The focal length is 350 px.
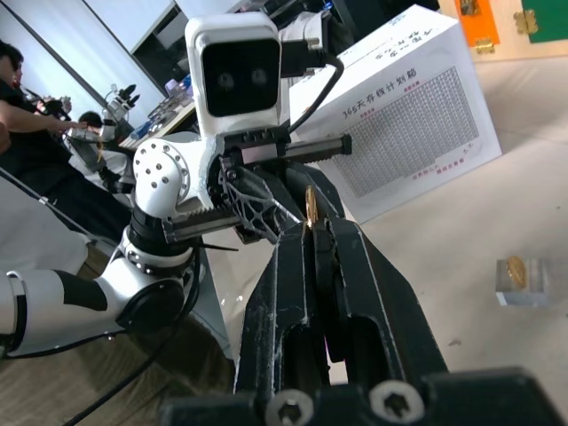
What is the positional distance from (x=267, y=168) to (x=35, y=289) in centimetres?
22.8

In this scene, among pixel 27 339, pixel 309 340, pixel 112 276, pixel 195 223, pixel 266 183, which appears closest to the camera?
pixel 309 340

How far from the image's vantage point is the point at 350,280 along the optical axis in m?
0.066

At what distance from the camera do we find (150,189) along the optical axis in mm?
292

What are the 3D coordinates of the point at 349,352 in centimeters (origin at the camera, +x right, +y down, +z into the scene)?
(1.2, 2.5, 6.1)

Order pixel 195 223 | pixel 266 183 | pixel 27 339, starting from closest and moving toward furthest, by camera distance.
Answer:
1. pixel 266 183
2. pixel 195 223
3. pixel 27 339

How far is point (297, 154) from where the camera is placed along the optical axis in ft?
0.625

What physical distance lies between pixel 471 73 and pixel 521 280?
177 mm

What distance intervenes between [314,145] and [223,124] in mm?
51

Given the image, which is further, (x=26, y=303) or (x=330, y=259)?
(x=26, y=303)

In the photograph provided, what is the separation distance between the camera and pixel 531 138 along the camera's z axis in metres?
0.370

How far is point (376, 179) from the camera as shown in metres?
0.368

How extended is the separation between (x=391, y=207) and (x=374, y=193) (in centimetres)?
2.6

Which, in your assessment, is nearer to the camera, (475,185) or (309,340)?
(309,340)

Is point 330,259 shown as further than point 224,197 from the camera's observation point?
No

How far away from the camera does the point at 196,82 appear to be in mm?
178

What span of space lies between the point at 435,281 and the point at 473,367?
0.079 m

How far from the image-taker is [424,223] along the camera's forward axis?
0.358m

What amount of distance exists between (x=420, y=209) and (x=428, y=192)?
0.023 metres

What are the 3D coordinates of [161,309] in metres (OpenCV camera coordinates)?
(-0.119, 0.096, 0.347)

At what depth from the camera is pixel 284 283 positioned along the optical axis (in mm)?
69

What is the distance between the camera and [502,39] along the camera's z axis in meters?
0.440

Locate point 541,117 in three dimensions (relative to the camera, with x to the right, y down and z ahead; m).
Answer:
(0.287, -0.104, 0.383)
